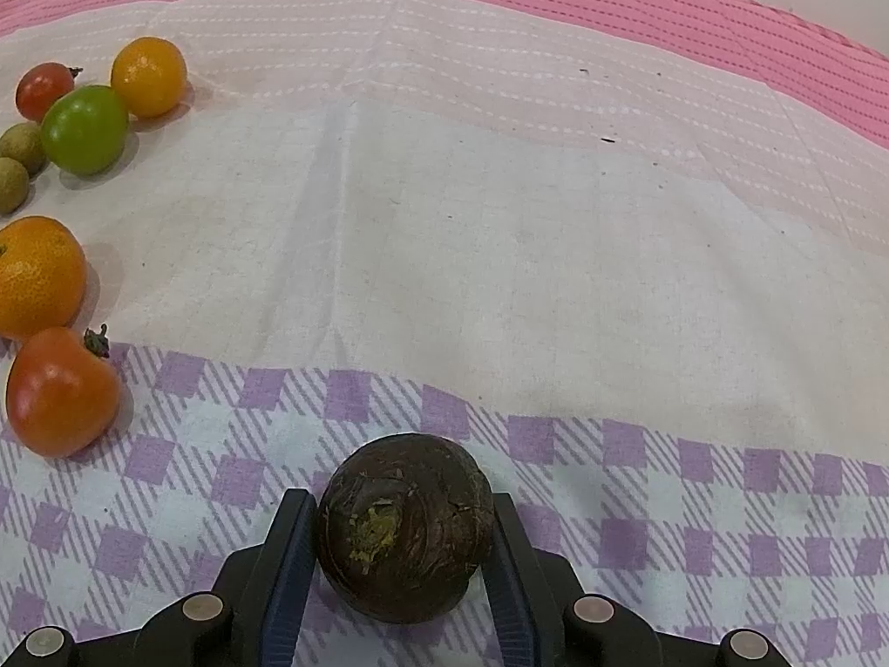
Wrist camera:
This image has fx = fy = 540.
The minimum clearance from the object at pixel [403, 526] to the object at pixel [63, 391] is 2.4 in.
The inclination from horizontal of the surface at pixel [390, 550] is 24°.
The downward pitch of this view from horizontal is 59°.
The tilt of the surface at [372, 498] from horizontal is 21°.
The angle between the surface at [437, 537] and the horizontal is 20°.
